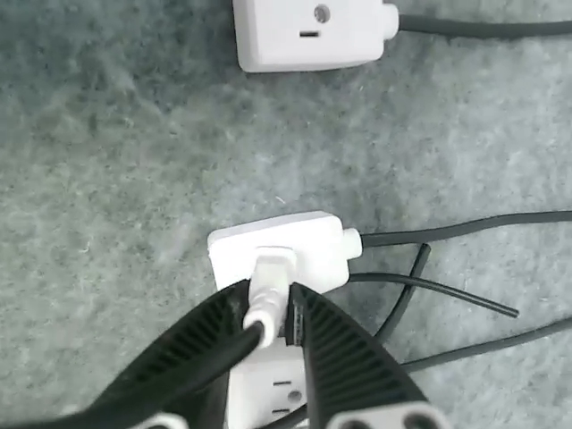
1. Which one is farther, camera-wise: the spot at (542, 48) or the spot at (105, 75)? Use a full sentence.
Of the spot at (542, 48) and the spot at (105, 75), the one with the larger depth is the spot at (542, 48).
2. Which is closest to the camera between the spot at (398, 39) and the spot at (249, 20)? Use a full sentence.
Of the spot at (398, 39) and the spot at (249, 20), the one in front from the camera's view is the spot at (249, 20).
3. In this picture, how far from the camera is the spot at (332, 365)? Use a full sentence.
The estimated depth of the spot at (332, 365) from the camera is 9.0 cm.
